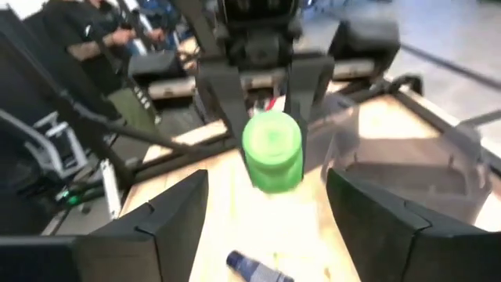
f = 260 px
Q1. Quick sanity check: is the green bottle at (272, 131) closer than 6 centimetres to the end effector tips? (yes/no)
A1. yes

